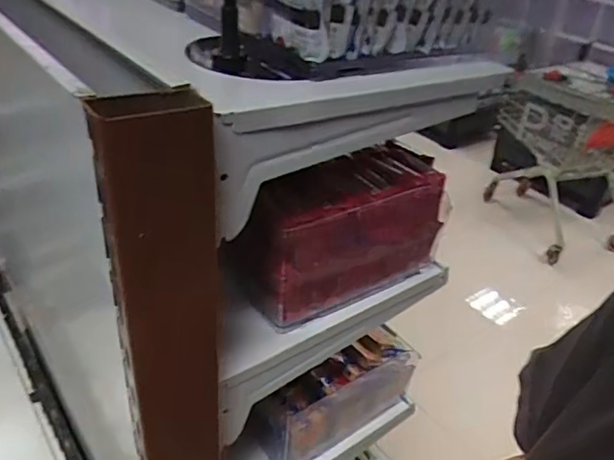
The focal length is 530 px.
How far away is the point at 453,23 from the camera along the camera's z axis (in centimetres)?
55.1

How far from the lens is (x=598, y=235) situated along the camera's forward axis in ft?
7.77

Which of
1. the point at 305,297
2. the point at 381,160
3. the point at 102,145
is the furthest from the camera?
the point at 381,160

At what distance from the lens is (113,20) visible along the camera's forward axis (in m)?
0.84

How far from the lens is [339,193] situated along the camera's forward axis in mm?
622

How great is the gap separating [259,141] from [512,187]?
237.0cm

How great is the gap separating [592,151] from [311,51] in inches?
85.58

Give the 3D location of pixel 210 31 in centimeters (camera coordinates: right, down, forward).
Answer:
(-11.9, -24.6, 66.5)

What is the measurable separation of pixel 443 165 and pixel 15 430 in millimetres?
2101

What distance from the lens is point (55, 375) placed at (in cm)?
99.4

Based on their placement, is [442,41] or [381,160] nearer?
[442,41]

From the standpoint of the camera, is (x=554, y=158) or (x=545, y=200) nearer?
(x=554, y=158)

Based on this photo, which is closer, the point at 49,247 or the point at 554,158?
the point at 49,247

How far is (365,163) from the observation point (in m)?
0.69

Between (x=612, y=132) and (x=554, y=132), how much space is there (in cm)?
23.7

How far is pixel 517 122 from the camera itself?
2.53 meters

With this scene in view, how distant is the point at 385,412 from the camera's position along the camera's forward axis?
901 millimetres

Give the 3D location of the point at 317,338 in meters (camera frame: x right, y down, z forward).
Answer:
(0.013, 0.134, 0.654)

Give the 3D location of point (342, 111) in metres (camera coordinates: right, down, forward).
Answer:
(0.033, -0.110, 0.492)

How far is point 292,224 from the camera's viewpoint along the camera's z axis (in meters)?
0.57

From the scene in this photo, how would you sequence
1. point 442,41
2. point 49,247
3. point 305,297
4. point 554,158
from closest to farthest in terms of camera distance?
point 442,41 → point 305,297 → point 49,247 → point 554,158

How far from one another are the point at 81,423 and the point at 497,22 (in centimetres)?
87.6

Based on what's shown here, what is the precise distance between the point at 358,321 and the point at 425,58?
33.6 centimetres
